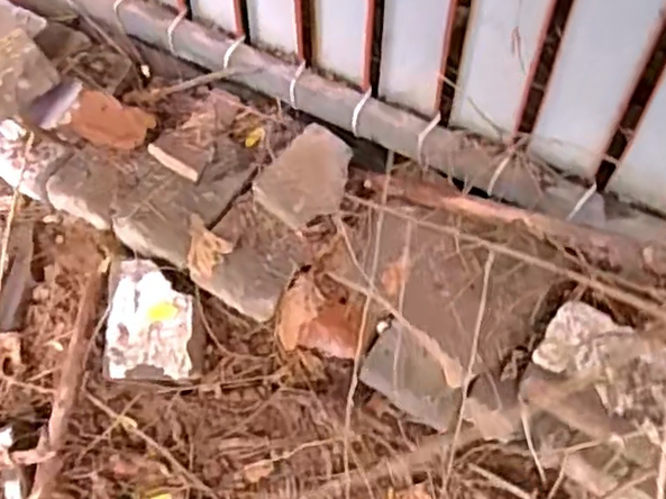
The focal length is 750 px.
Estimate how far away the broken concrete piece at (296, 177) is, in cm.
95.1
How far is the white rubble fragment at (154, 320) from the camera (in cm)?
93.5
